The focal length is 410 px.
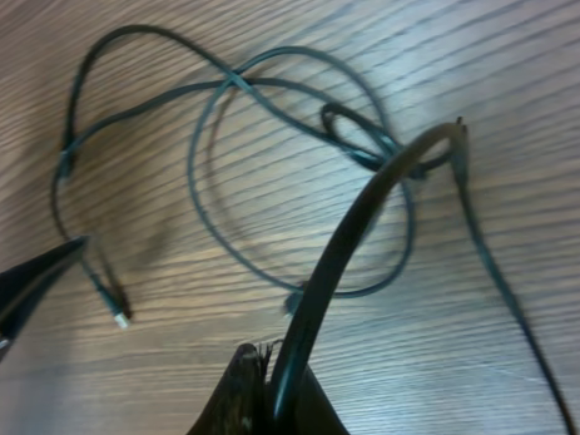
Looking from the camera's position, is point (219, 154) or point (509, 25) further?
point (219, 154)

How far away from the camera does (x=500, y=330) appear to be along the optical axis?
0.249 metres

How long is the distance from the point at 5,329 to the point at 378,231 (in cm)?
21.5

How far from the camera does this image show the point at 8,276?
0.594 feet

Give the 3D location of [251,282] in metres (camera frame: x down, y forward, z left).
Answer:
(0.047, 0.292, 0.028)

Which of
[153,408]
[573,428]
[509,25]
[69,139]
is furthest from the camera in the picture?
[153,408]

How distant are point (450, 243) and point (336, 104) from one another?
0.109 meters

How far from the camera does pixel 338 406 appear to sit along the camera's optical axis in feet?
0.963

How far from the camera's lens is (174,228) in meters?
0.300

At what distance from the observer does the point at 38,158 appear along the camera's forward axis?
0.322 meters

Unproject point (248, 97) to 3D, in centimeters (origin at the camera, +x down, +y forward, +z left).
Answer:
(-7.8, 26.2, 2.7)

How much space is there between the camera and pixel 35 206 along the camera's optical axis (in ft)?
1.097

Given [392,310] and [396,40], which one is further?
[392,310]

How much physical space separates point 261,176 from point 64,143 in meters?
0.164

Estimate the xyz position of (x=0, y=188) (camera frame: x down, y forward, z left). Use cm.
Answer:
(-2.5, 34.2, 25.0)

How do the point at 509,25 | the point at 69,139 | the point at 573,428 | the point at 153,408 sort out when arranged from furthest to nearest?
the point at 153,408 → the point at 69,139 → the point at 573,428 → the point at 509,25

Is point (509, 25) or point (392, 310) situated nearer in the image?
point (509, 25)

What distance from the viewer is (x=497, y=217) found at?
0.236 meters

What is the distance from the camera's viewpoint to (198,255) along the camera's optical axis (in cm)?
29.9

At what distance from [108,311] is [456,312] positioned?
270 mm

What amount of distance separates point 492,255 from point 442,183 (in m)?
0.051

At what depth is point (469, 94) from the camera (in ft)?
0.743

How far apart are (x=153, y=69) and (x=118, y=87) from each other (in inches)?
1.27
